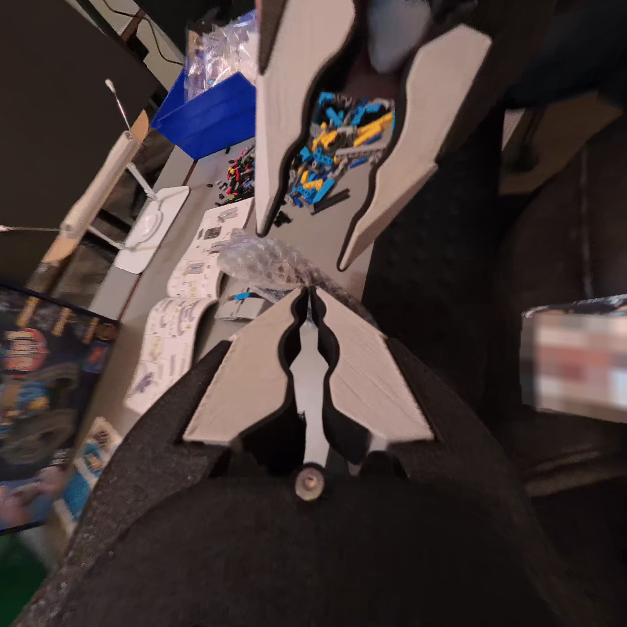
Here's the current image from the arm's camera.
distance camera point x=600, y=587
15.3 cm
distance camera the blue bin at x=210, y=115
49.8 cm
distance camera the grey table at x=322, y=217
34.2 cm
